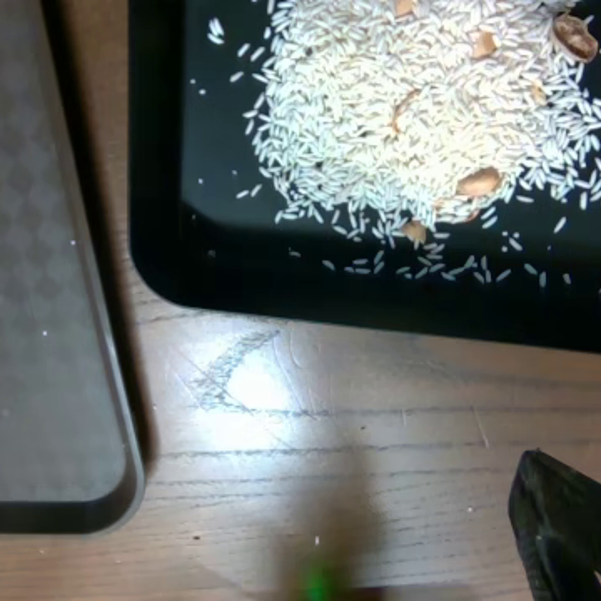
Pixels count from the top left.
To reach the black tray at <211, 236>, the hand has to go left.
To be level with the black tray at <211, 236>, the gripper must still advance 16.5 cm.
